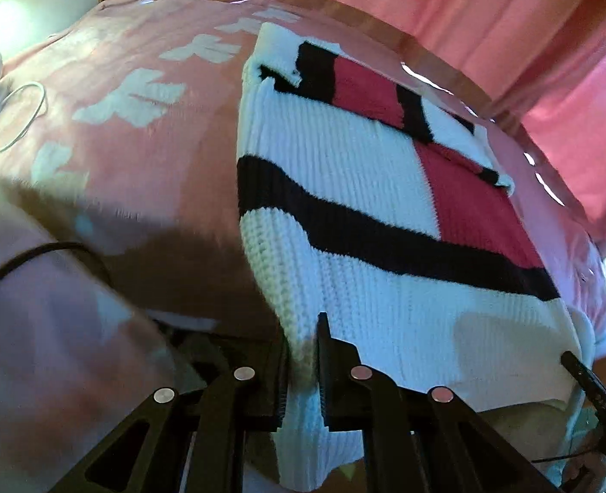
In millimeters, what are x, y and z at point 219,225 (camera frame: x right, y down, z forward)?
(-59, -15, 183)

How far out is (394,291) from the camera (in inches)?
6.82

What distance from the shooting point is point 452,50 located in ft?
1.360

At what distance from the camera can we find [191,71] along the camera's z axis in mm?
247

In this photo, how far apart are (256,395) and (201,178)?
0.172 m

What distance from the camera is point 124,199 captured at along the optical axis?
165 mm

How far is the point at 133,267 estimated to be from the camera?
0.168 m

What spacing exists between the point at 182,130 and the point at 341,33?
1.616 ft

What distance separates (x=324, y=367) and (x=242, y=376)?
0.086 feet

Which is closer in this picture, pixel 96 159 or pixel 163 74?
pixel 96 159

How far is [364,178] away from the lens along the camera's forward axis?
0.204m

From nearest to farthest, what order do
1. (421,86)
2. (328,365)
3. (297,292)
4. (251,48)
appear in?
1. (328,365)
2. (297,292)
3. (251,48)
4. (421,86)

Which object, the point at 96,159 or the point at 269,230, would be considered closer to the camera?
the point at 269,230

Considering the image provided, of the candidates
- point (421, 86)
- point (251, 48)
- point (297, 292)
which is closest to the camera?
point (297, 292)

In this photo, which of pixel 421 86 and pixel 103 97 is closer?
pixel 103 97

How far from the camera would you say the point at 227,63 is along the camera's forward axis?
10.87 inches

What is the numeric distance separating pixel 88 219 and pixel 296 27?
517 mm

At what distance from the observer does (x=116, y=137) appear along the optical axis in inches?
7.15

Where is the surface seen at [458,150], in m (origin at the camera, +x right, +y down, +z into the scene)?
(0.192, -0.120, 0.274)

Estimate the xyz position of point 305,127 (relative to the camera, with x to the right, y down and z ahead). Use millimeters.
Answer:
(2, -97, 201)

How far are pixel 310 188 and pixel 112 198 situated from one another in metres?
0.151

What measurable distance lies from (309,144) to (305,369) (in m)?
0.159

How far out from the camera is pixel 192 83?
0.237 metres
